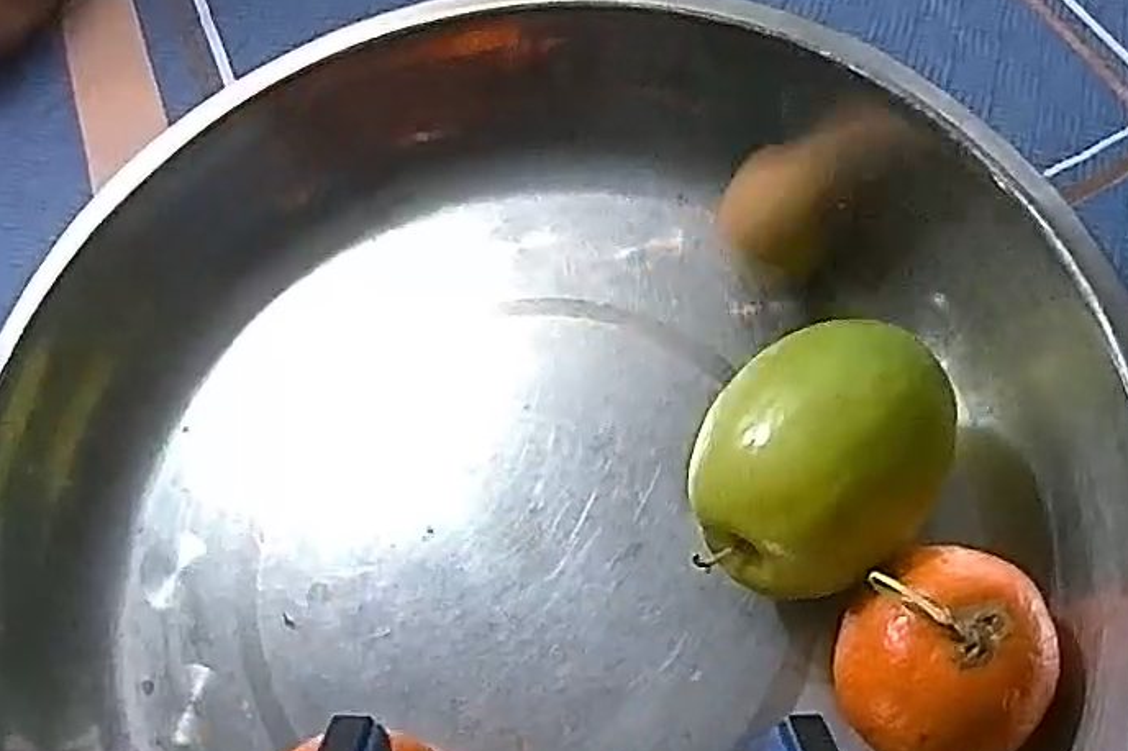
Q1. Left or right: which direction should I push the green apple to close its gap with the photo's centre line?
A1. left

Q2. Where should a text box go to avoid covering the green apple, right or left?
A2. left

